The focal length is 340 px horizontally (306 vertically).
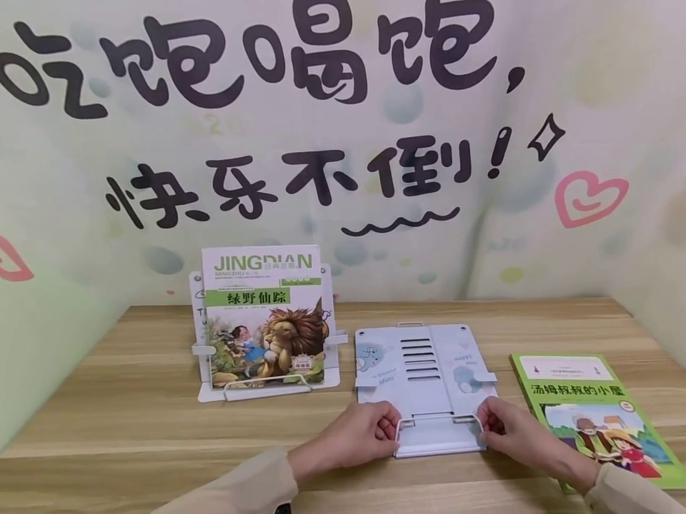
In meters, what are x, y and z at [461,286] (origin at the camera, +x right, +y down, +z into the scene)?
(0.244, 0.066, 0.677)

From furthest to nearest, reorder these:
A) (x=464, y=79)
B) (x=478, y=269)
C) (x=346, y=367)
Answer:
1. (x=478, y=269)
2. (x=346, y=367)
3. (x=464, y=79)

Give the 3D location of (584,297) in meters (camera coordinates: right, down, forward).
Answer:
(0.535, 0.100, 0.700)

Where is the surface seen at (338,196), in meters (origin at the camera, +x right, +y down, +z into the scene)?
(-0.006, -0.108, 0.556)

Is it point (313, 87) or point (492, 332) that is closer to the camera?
point (313, 87)

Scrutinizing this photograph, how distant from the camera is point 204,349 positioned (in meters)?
0.54

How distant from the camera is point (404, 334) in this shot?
60.3cm

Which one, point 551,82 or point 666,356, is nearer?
point 551,82

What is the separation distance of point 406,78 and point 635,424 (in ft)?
1.99

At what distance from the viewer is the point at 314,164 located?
0.53 metres

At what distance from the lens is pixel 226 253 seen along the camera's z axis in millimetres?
521

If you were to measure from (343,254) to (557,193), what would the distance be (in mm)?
397

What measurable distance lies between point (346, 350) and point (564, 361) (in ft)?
1.20

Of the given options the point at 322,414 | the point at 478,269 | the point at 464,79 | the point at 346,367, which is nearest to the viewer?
the point at 464,79

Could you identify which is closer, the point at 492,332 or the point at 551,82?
the point at 551,82

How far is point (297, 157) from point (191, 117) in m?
0.14

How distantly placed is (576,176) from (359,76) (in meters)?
0.40

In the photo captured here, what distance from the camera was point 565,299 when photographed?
695 mm

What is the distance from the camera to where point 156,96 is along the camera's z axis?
460 mm

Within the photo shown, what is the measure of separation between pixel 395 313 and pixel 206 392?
34.5 centimetres

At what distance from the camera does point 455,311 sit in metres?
0.67

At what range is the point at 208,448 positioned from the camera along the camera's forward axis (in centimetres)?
45.9

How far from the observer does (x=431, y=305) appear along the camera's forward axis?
68.7cm
